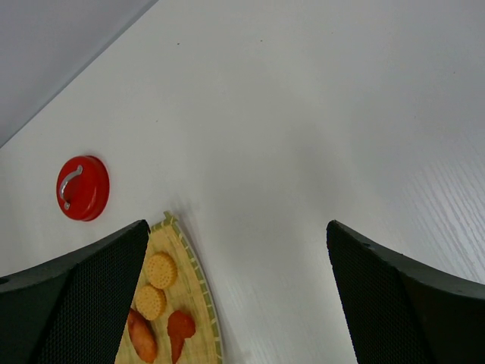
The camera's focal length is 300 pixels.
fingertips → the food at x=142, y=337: 33.4 centimetres.
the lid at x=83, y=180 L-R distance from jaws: 24.7 centimetres to the left.
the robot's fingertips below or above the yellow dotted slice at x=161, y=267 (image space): Above.
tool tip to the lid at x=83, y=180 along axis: 22.6 centimetres.
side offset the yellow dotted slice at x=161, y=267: 10.5 centimetres to the left.
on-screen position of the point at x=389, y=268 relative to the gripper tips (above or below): Below.
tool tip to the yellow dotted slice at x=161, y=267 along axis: 9.0 centimetres.
